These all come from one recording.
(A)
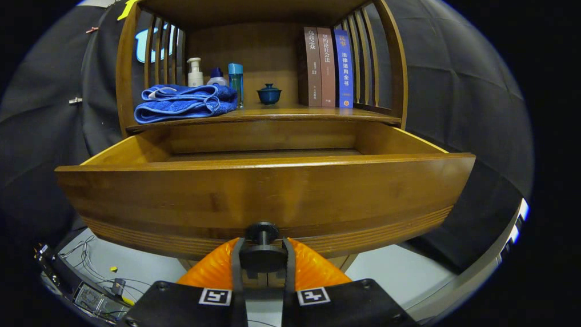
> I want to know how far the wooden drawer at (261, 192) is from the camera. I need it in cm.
~13.0 centimeters
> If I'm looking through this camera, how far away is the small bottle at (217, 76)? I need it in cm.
~44.4 centimeters
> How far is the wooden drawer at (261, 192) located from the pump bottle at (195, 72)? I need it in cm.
~47.9 centimeters
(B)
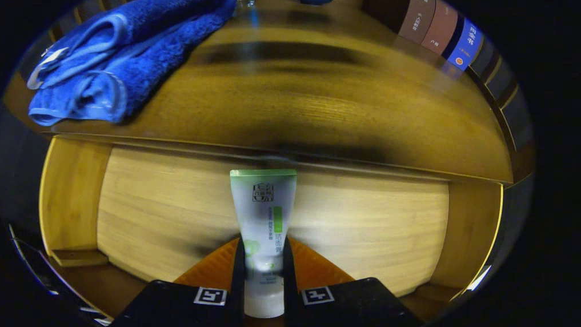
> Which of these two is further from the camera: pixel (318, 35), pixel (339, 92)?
pixel (318, 35)
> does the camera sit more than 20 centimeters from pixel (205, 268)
no
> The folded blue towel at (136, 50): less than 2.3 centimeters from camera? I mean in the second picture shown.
no
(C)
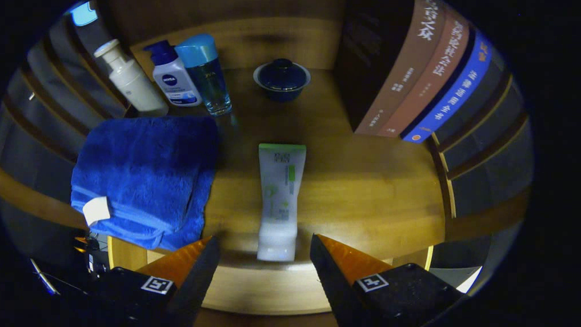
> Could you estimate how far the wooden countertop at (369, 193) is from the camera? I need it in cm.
~21.0 centimeters
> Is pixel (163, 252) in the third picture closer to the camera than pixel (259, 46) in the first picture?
yes
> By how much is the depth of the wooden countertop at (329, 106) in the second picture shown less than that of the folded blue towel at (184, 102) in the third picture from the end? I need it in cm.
18.4 centimeters
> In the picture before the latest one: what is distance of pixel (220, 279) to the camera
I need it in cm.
~7.4 centimeters
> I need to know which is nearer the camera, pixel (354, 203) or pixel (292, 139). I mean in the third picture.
pixel (354, 203)
